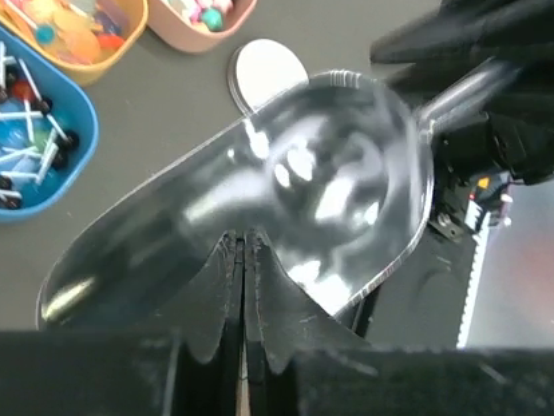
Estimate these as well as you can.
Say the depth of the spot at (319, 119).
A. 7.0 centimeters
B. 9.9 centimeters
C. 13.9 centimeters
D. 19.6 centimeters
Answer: C
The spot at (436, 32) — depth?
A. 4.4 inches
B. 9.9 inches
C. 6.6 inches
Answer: C
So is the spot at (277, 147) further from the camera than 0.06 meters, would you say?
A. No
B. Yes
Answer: B
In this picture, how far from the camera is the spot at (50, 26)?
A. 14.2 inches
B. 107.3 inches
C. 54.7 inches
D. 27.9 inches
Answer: A
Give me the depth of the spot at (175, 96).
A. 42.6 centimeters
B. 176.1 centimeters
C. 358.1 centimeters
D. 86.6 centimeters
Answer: A
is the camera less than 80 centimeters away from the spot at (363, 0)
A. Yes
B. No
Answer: A
